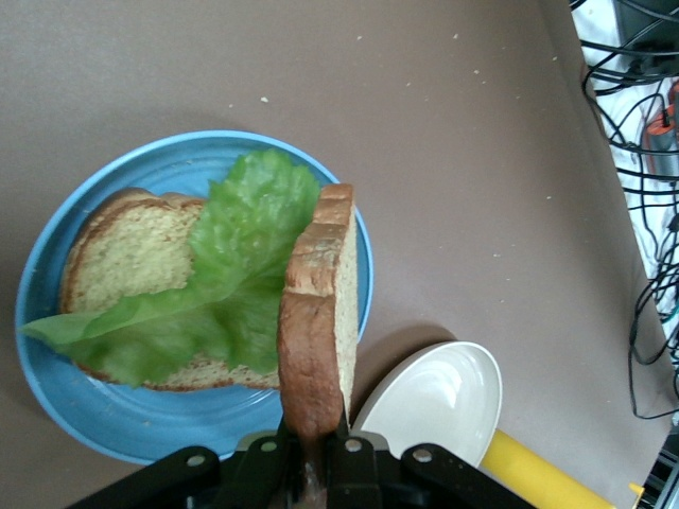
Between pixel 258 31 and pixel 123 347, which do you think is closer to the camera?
pixel 123 347

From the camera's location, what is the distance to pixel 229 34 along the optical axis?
225 mm

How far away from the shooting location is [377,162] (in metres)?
0.303

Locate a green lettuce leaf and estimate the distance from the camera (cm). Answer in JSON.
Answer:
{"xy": [229, 277], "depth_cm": 20.7}

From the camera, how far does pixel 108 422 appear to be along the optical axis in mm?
223

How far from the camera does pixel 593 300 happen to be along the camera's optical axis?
57.2 cm

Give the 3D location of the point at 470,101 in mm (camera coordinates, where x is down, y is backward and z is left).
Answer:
(-132, -341, -106)

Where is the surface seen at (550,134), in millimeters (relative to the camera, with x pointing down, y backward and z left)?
(-128, -418, -212)

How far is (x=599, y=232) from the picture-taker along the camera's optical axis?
21.06 inches

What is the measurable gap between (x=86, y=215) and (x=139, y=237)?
0.024m

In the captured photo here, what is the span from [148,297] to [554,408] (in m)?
0.593

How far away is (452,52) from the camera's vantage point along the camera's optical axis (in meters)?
0.318

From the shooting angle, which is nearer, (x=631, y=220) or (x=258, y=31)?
(x=258, y=31)

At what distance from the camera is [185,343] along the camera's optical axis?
0.696ft

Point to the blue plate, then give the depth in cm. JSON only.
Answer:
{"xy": [127, 415], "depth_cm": 23.2}

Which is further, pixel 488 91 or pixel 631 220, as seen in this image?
pixel 631 220

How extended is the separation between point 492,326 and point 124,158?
38.5cm

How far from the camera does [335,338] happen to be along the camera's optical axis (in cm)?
11.7

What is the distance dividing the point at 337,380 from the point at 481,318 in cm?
34.7
